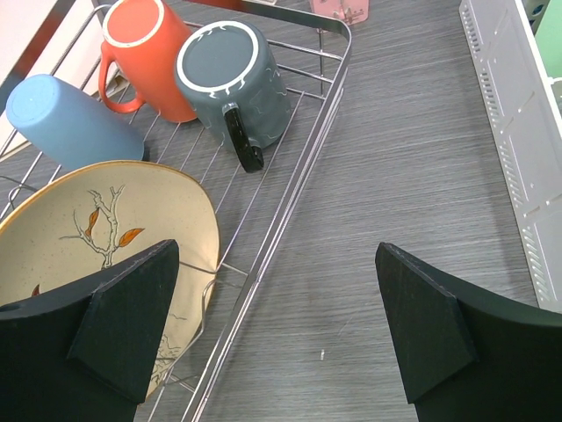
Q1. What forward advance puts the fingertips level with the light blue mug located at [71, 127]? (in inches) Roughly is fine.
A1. The remaining forward travel before the fingers are even with the light blue mug located at [71, 127] is 6 inches.

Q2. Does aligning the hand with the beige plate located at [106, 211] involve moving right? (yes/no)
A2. no

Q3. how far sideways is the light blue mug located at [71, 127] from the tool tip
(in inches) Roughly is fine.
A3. I need to move sideways to line up with the light blue mug located at [71, 127], and the move is 7 inches left.

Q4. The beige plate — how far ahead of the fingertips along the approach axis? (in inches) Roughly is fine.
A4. The gripper's remaining advance to be level with the beige plate is 2 inches.

